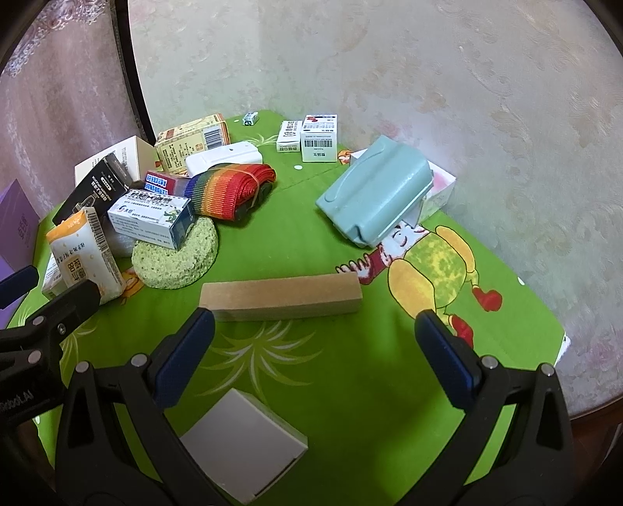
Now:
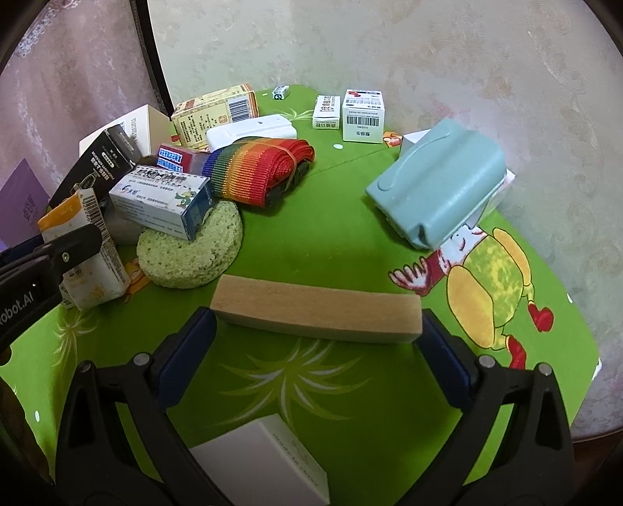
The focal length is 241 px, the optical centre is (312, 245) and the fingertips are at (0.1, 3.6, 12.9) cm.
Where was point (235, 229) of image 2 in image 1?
[212, 239]
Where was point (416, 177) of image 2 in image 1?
[355, 189]
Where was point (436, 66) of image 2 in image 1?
[381, 89]
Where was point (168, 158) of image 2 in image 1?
[155, 183]
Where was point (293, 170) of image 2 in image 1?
[257, 190]
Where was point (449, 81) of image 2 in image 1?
[392, 101]
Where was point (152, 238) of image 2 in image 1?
[144, 249]
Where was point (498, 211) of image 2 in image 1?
[442, 212]
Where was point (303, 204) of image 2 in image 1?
[267, 216]
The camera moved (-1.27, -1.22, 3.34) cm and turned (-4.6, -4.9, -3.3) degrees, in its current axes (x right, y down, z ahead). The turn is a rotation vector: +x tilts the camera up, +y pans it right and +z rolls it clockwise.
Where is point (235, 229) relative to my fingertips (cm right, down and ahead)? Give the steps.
In image 1: (212, 239)
Lens distortion: small
Without the rotation = (212, 239) rotated by (4.6, 4.9, 3.3) degrees = (236, 215)
Disparity in y = 215 - 229 = -14 px
Pixels from centre = 215 - 245 = -30 px
Depth = (focal length * move down - pixels from centre * move ahead) / disparity = (241 * (-1.22) - (-30) * 3.34) / (-14) = (-294.02 - (-100.2)) / (-14) = -193.82 / (-14) = 13.8 cm
Right of the camera ~ -4.6 cm
Down from the camera ~ -1.0 cm
From the fingertips = (right, down, depth) - fingertips = (-4.6, -1.0, 13.8) - (0.1, 3.6, 12.9) = (-4.7, -4.6, 0.9) cm
Between the fingers? no
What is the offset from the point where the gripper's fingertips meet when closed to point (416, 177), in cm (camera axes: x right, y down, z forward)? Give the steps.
In image 1: (355, 189)
Lens distortion: too large to triangulate
Depth by eye ~ 12.4 cm
Right of the camera ~ 5.9 cm
Down from the camera ~ -3.9 cm
From the fingertips = (right, down, depth) - fingertips = (5.9, -3.9, 12.4) - (0.1, 3.6, 12.9) = (5.8, -7.5, -0.5) cm
Between the fingers? no
